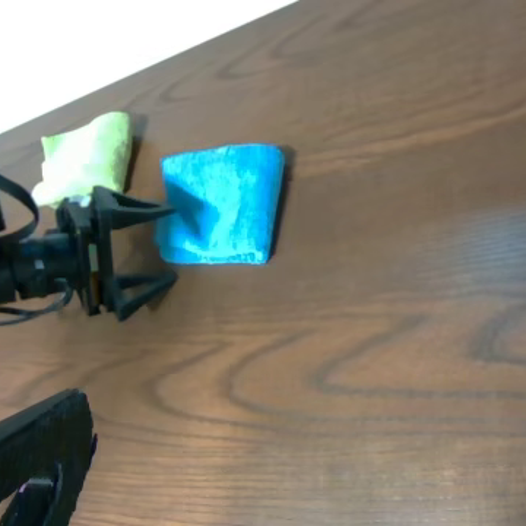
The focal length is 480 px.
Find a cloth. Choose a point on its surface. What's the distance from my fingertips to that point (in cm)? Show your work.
Where the fingertips would meet: pixel (317, 434), depth ≈ 9.5 cm
Cloth: pixel (224, 180), depth ≈ 51.8 cm
Ahead = object depth − fingertip depth = 51.8 − 9.5 = 42.3 cm
Right of the fingertips ≈ -10.3 cm
Down from the fingertips ≈ -12.2 cm
Distance = √(ahead² + right² + down²) = √(42.3² + (-10.3)² + (-12.2)²) = 45.2 cm
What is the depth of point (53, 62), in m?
0.836
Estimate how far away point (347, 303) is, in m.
0.432
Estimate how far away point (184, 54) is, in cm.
78.1
